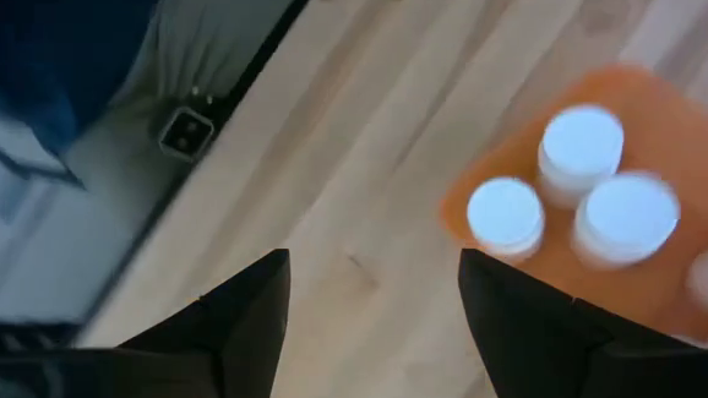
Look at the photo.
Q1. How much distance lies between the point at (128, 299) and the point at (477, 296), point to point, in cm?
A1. Best guess: 39.9 cm.

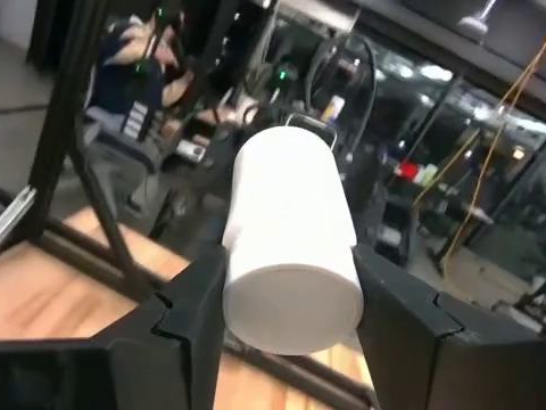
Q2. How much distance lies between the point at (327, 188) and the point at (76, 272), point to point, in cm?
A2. Best guess: 65.2 cm.

